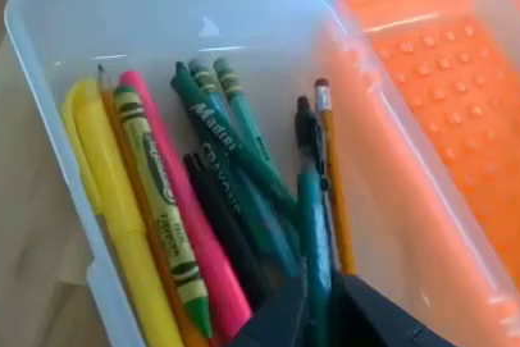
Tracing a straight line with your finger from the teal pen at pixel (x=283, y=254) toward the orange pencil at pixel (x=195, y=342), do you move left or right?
Left
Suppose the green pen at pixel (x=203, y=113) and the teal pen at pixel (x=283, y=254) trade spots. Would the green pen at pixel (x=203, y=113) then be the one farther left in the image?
No
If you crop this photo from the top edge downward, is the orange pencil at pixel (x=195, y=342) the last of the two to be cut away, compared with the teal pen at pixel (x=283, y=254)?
Yes
